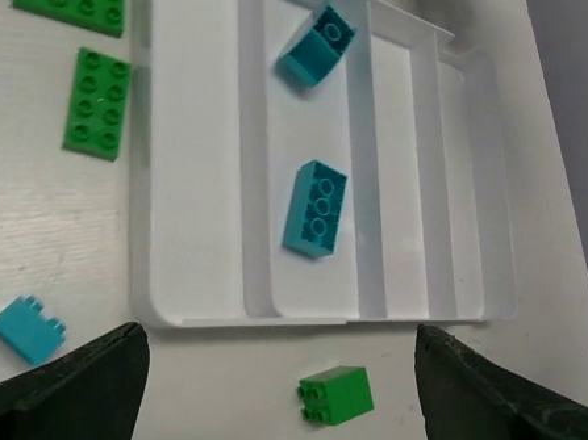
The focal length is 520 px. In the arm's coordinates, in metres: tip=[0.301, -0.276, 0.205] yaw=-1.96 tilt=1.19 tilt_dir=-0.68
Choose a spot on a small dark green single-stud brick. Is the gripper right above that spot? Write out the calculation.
Small dark green single-stud brick: at (336, 397)
Spot straight below the gripper: (101, 361)
Gap right in the picture ≈ 0.150 m
Gap up in the picture ≈ -0.020 m
Picture right, in the arm's axes = (cos(yaw), sin(yaw)) = (cos(-1.96), sin(-1.96)) = (-0.379, -0.925)
Picture up, in the arm's axes = (-sin(yaw), cos(yaw)) = (0.925, -0.379)
Move = gap right * picture right + gap up * picture up = 0.150 * (-0.379, -0.925) + (-0.020) * (0.925, -0.379) = (-0.075, -0.131) m
Target = tip + move = (0.301, -0.276) + (-0.075, -0.131) = (0.226, -0.407) m
Length of the move = sqrt((-0.075)^2 + (-0.131)^2) = 0.151 m
Lined up (within 0.02 m)? 0.151 >= 0.02, so no
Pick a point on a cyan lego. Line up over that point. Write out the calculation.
Cyan lego: at (34, 335)
Spot straight below the gripper: (101, 361)
Gap right in the picture ≈ -0.042 m
Gap up in the picture ≈ 0.011 m
Picture right, in the arm's axes = (cos(yaw), sin(yaw)) = (cos(-1.96), sin(-1.96)) = (-0.379, -0.925)
Picture up, in the arm's axes = (-sin(yaw), cos(yaw)) = (0.925, -0.379)
Move = gap right * picture right + gap up * picture up = -0.042 * (-0.379, -0.925) + 0.011 * (0.925, -0.379) = (0.026, 0.035) m
Target = tip + move = (0.301, -0.276) + (0.026, 0.035) = (0.327, -0.241) m
Length of the move = sqrt(0.026^2 + 0.035^2) = 0.044 m
Already lined up (within 0.02 m)? 0.044 >= 0.02, so no
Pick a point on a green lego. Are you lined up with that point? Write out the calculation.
Green lego: at (101, 76)
Spot straight below the gripper: (101, 361)
Gap right in the picture ≈ -0.019 m
Gap up in the picture ≈ 0.173 m
Picture right, in the arm's axes = (cos(yaw), sin(yaw)) = (cos(-1.96), sin(-1.96)) = (-0.379, -0.925)
Picture up, in the arm's axes = (-sin(yaw), cos(yaw)) = (0.925, -0.379)
Move = gap right * picture right + gap up * picture up = -0.019 * (-0.379, -0.925) + 0.173 * (0.925, -0.379) = (0.167, -0.048) m
Target = tip + move = (0.301, -0.276) + (0.167, -0.048) = (0.468, -0.324) m
Length of the move = sqrt(0.167^2 + (-0.048)^2) = 0.174 m
Lined up (within 0.02 m)? 0.174 >= 0.02, so no
